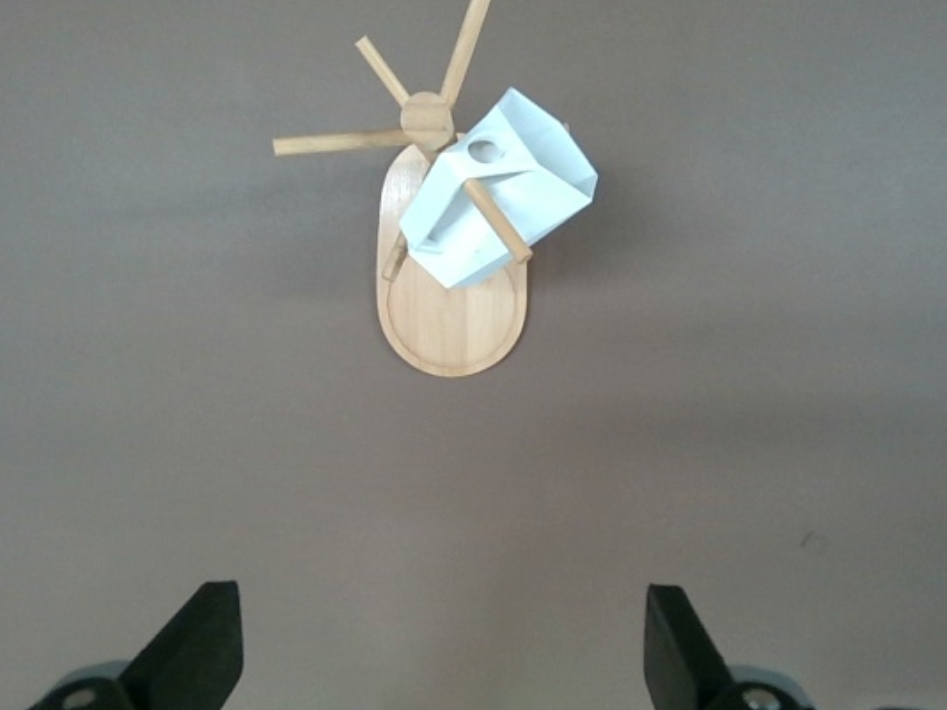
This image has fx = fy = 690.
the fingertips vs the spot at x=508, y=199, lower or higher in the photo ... lower
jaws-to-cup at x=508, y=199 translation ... right by 22 millimeters, up by 135 millimeters, forward by 233 millimeters
